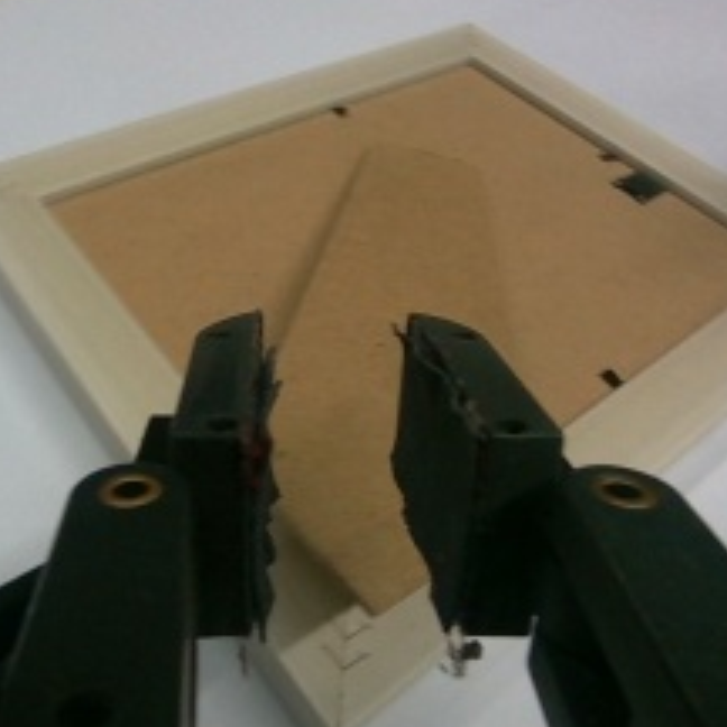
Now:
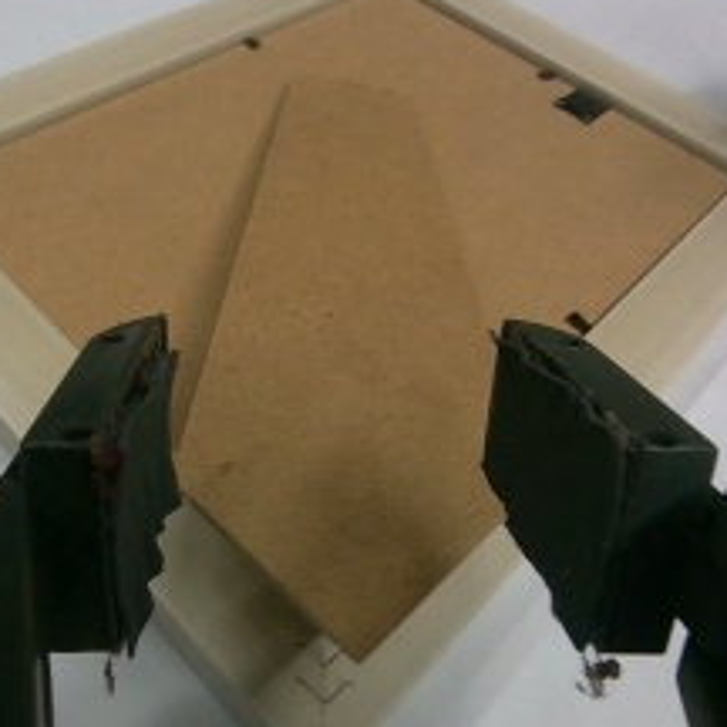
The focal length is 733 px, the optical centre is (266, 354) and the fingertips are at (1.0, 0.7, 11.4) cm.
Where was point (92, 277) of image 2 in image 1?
[183, 298]
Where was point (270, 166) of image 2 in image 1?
[344, 218]
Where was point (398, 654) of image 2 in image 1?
[411, 640]
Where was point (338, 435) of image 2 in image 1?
[377, 441]
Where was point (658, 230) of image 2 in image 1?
[698, 303]
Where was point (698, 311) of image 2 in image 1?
[726, 379]
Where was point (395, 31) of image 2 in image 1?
[470, 109]
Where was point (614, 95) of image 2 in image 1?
[669, 179]
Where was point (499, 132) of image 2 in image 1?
[557, 205]
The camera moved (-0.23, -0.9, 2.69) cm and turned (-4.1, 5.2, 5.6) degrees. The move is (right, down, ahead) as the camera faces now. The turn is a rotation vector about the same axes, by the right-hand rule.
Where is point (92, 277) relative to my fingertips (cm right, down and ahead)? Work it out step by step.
Match in image 1: (183, 298)
Lens distortion: small
With the camera's turn undone = (183, 298) rotated by (4.1, -5.2, -5.6) degrees = (106, 256)
Shift in y = 256 - 277 = -21 px
Pixels from centre = 256 - 354 = -98 px
Depth = (focal length × move down - pixels from centre × move ahead) / shift = (733 × (-0.9) - (-98) × 2.69) / (-21) = (-659.7 - (-263.62)) / (-21) = -396.08 / (-21) = 18.9 cm
Right of the camera = (x - centre x) × depth / focal length = (92 - 266) × 18.9 / 733 = -4.5 cm
Down from the camera = (y - centre y) × depth / focal length = (277 - 354) × 18.9 / 733 = -2.0 cm
Offset = (right, down, depth) - fingertips = (-4.5, -2.0, 18.9) - (1.0, 0.7, 11.4) = (-5.5, -2.7, 7.5) cm
Between the fingers? no
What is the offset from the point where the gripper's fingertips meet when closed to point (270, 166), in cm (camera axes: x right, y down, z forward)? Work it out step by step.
Match in image 1: (344, 218)
Lens distortion: small
With the camera's turn undone = (344, 218) rotated by (4.1, -5.2, -5.6) degrees = (262, 160)
Shift in x = 262 - 270 = -8 px, too small to triangulate
Estimated depth ≈ 19.4 cm
Right of the camera = (x - centre x) × depth / focal length = (270 - 266) × 19.4 / 733 = 0.1 cm
Down from the camera = (y - centre y) × depth / focal length = (166 - 354) × 19.4 / 733 = -5.0 cm
Offset = (right, down, depth) - fingertips = (0.1, -5.0, 19.4) - (1.0, 0.7, 11.4) = (-0.9, -5.7, 8.0) cm
Between the fingers? no
